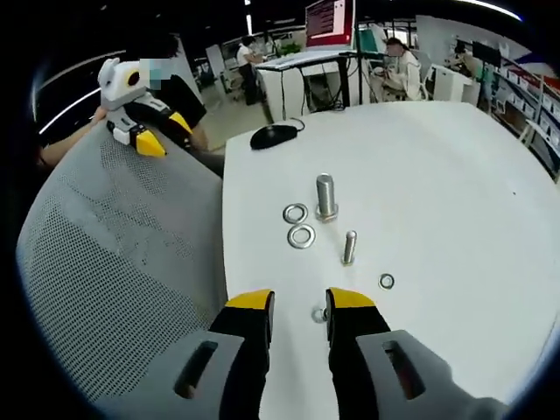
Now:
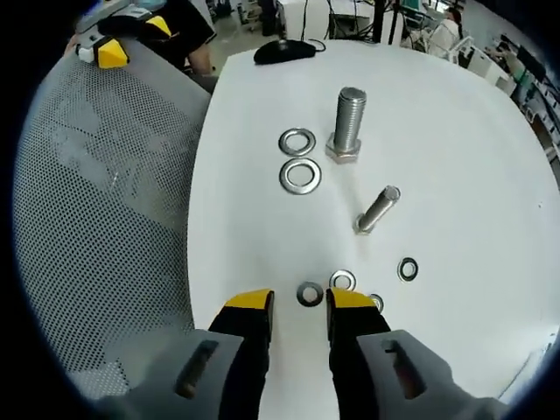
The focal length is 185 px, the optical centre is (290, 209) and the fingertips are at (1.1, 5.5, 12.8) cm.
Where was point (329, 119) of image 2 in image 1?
[314, 193]
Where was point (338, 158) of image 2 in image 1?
[324, 220]
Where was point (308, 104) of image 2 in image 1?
[297, 182]
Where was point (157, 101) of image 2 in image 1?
[183, 186]
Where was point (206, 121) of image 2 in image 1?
[223, 205]
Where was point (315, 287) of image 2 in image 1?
[322, 308]
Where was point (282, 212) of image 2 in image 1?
[292, 261]
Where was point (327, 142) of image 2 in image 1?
[315, 210]
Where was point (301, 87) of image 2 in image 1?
[291, 168]
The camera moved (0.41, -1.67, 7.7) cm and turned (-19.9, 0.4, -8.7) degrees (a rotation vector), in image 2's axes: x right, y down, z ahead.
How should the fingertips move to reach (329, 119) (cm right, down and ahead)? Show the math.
In image 1: (314, 193)
Lens distortion: small
Corrected for the turn = (314, 193) rotated by (19.9, -0.4, 8.7) degrees = (322, 128)
Shift in y = 128 - 119 = 9 px, too small to triangulate
Depth ~ 18.0 cm
Right of the camera ~ 4.2 cm
Down from the camera ~ -9.8 cm
From the fingertips = (right, down, depth) - fingertips = (4.2, -9.8, 18.0) - (1.1, 5.5, 12.8) = (3.1, -15.3, 5.2) cm
Would the fingertips close on that exact spot? no
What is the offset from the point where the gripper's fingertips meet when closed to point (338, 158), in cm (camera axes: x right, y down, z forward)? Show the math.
In image 1: (324, 220)
Lens distortion: too large to triangulate
Depth ~ 15.4 cm
Right of the camera ~ 4.2 cm
Down from the camera ~ -4.5 cm
From the fingertips = (right, down, depth) - fingertips = (4.2, -4.5, 15.4) - (1.1, 5.5, 12.8) = (3.1, -10.0, 2.6) cm
Would the fingertips close on that exact spot? no
